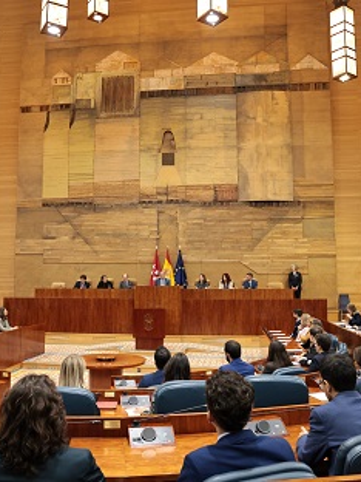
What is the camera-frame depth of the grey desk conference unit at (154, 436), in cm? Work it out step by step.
Edge pixels: (128, 438), (174, 435)
Actual size across the line of sight ≈ 23.4 cm
Size in pixels = √((174 − 128)² + (438 − 435)²) = 46 px
Focal length ≈ 480 px
Distance from the camera = focal length × actual size ÷ size in pixels = 480 × 23.4 ÷ 46 = 244.2 cm
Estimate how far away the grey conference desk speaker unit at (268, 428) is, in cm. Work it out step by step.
Edge pixels: (246, 426), (286, 427)
Actual size across the line of sight ≈ 20.6 cm
Size in pixels = √((286 − 246)² + (427 − 426)²) = 40 px
Distance from the camera = focal length × actual size ÷ size in pixels = 480 × 20.6 ÷ 40 = 247.2 cm
